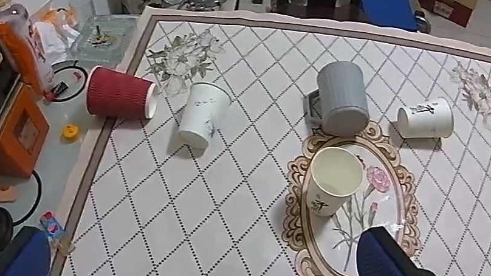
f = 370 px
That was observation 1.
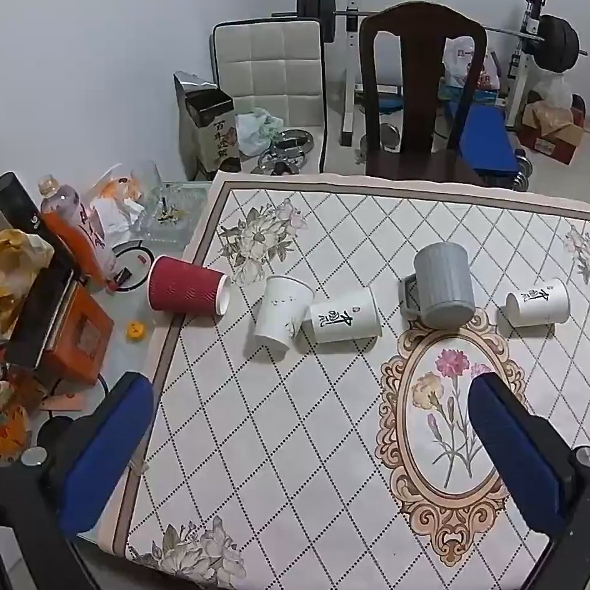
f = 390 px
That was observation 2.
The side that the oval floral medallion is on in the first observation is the right.
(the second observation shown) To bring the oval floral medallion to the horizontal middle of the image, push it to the left.
